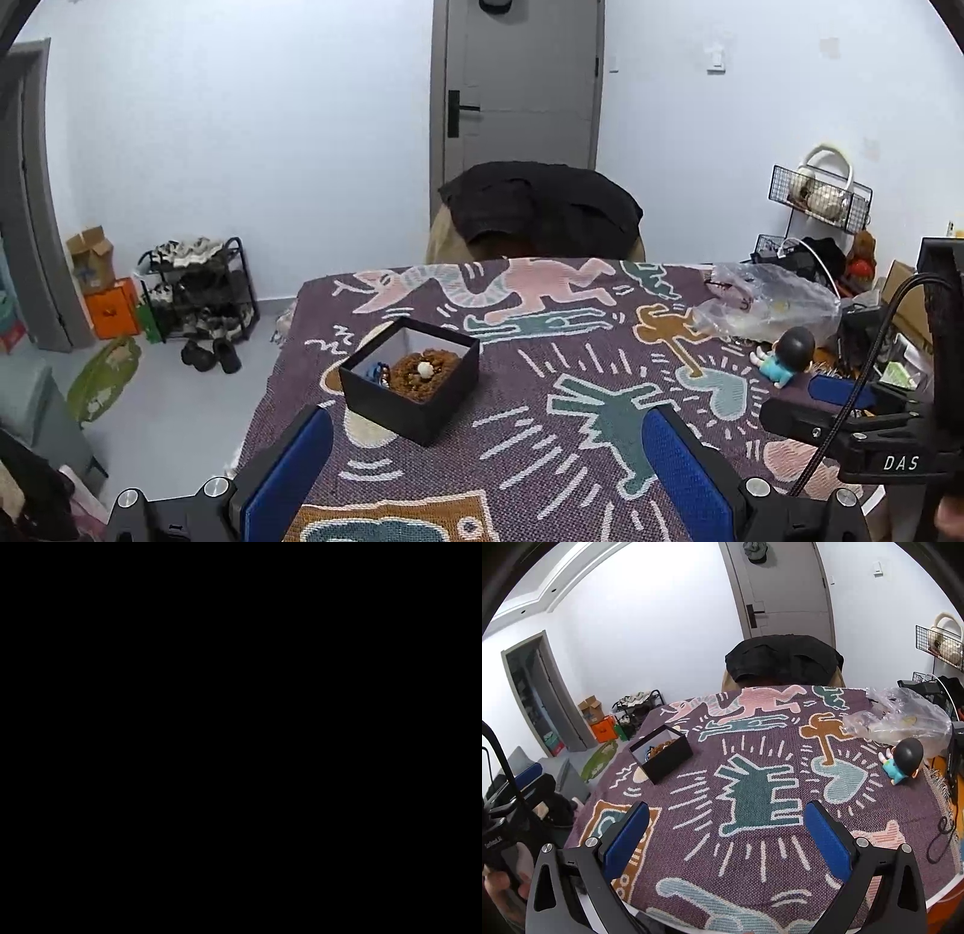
**Question:** Relative to the camera, is point (802, 772) farther off than point (762, 706)?
**Answer:** No

**Question:** Tell me the distance from the camera to point (707, 743). Use a full sentence.
**Answer:** The camera is separated from point (707, 743) by 0.453 m.

**Question:** Can you tell how much farther the camera is from point (690, 808) than from point (775, 900)? Use a full sentence.
**Answer:** Point (690, 808) is more remote from the camera than point (775, 900) by 0.146 m.

**Question:** Where along the depth axis is point (660, 717), counting from the camera? Use a full sentence.
**Answer:** The range from the camera to point (660, 717) is 0.634 m.

**Question:** From where this photo was taken, how far away is point (739, 897)? Use a full sentence.
**Answer:** Along the camera's viewing axis, point (739, 897) is 0.181 m out.

**Question:** Distance from point (739, 897) to point (802, 772)? Tell me briefly.
**Answer:** Straight-line distance, point (802, 772) to point (739, 897): 0.233 m.

**Question:** How much is the distance from point (707, 743) to point (762, 706)? Use a full sentence.
**Answer:** The straight-line distance between point (707, 743) and point (762, 706) is 0.210 m.

